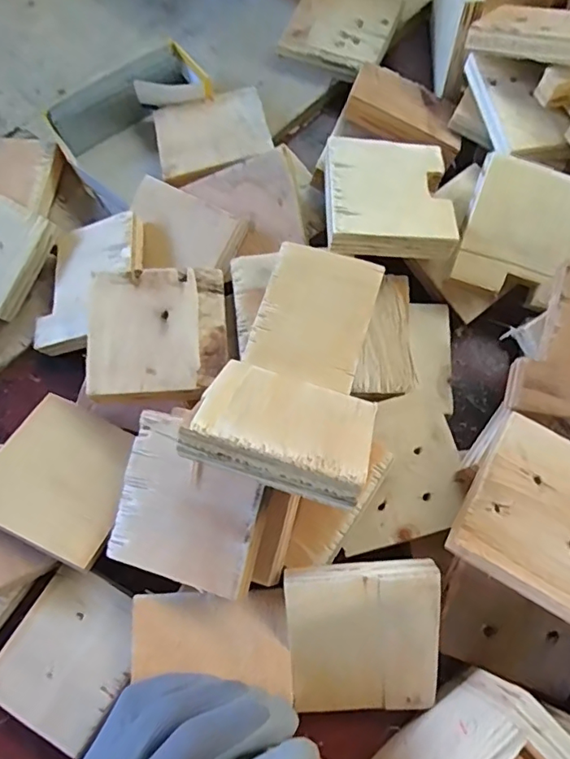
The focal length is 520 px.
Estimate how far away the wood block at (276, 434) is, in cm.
27.6
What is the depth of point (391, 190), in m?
0.35
